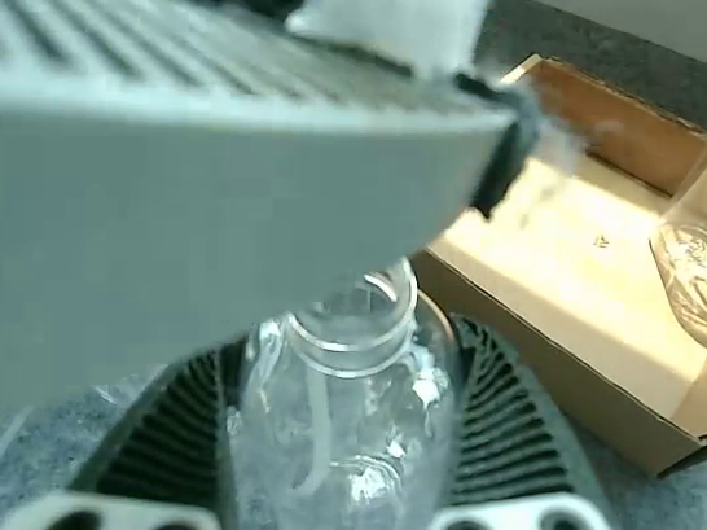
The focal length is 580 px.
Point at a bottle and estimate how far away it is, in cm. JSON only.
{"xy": [347, 403], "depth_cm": 10.6}
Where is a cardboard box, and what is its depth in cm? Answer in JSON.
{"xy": [566, 280], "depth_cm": 26.9}
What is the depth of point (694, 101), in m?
0.362
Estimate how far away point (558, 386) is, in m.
0.218
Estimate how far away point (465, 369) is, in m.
0.109
